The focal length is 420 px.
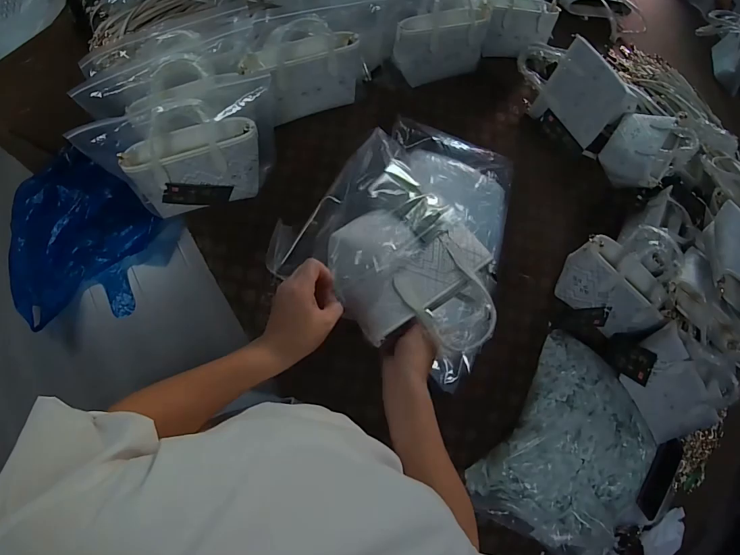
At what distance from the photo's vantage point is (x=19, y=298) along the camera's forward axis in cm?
106.8

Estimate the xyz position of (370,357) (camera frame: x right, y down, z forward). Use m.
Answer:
(0.003, 0.119, 0.621)

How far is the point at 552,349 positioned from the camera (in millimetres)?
639

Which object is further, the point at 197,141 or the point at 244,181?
the point at 244,181

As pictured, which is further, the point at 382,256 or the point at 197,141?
the point at 197,141

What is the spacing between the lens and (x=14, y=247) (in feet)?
3.54

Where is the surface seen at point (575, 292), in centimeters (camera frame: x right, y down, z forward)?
(35.0, 2.2, 63.4)

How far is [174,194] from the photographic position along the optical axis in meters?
0.59

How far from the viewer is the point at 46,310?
1.13 meters

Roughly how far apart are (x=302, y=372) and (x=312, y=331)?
223 mm

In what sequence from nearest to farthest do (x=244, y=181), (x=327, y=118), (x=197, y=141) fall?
(x=197, y=141)
(x=244, y=181)
(x=327, y=118)

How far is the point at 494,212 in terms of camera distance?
2.265 ft

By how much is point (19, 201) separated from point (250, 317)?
4.073 ft

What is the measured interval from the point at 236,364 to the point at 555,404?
0.48 m

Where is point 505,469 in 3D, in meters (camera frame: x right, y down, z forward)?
(0.219, 0.279, 0.554)

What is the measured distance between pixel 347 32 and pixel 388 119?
19.7cm

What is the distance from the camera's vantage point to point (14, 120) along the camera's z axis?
90.8 cm

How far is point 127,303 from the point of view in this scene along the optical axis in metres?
1.30

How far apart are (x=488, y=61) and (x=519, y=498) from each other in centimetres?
85.4

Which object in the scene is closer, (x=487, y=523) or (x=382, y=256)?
(x=382, y=256)

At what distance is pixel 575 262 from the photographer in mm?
616

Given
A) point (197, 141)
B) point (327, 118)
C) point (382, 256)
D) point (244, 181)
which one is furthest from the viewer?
point (327, 118)

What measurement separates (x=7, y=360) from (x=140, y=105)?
1270 mm
